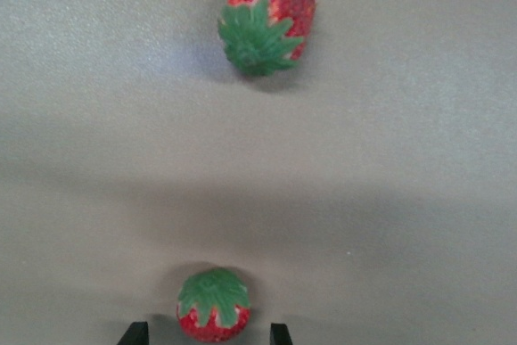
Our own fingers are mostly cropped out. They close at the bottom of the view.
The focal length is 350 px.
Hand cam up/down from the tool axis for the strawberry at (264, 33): up
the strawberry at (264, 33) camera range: 0.11 meters
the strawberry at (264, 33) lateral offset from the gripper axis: 0.02 meters to the right
